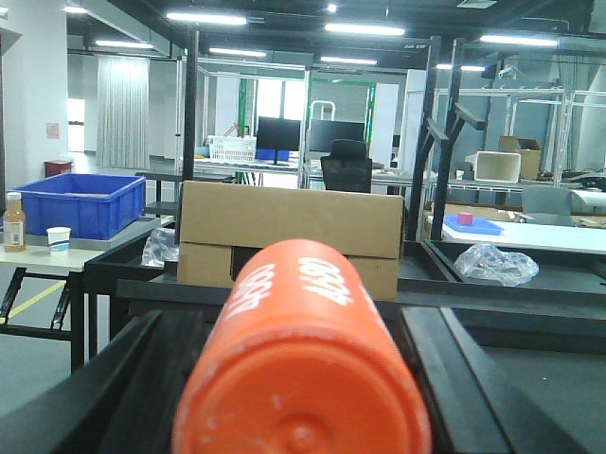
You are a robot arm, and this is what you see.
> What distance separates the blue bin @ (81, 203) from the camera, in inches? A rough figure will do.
approximately 58 in
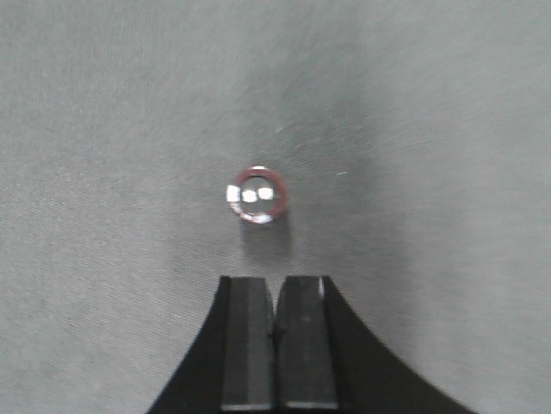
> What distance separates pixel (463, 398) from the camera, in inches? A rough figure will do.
approximately 9 in
